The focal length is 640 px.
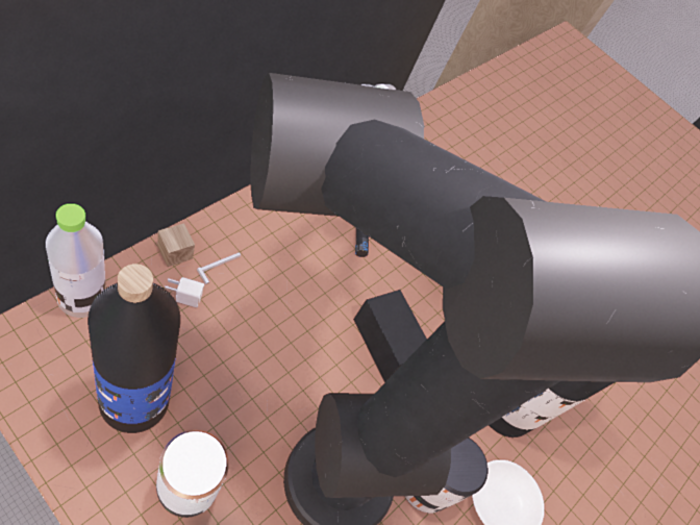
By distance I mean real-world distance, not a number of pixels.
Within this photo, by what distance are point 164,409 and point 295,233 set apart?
35.5 centimetres

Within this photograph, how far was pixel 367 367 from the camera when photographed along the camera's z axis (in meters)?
0.92

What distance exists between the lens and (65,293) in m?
0.78

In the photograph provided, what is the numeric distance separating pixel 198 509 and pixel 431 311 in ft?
1.51

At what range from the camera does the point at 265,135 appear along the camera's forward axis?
473 mm

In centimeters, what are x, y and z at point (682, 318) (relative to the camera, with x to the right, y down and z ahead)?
(17.7, 3.0, 35.0)

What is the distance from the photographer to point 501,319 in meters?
0.35

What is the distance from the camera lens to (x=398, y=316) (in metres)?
0.90

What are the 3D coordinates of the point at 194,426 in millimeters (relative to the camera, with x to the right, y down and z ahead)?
(-199, 210, 801)

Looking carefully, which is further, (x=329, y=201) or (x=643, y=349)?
(x=329, y=201)

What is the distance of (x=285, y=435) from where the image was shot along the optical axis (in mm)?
830

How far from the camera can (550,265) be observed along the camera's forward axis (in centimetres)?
32.7

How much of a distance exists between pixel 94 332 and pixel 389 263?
21.26 inches

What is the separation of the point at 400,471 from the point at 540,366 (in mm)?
304

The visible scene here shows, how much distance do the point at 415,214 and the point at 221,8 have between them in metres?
0.91

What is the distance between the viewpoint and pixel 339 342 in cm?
92.5

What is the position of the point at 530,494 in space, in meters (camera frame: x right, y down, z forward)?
(0.242, 0.311, 0.870)

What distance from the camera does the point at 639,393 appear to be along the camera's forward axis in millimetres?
1032

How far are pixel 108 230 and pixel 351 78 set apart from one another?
0.76 meters
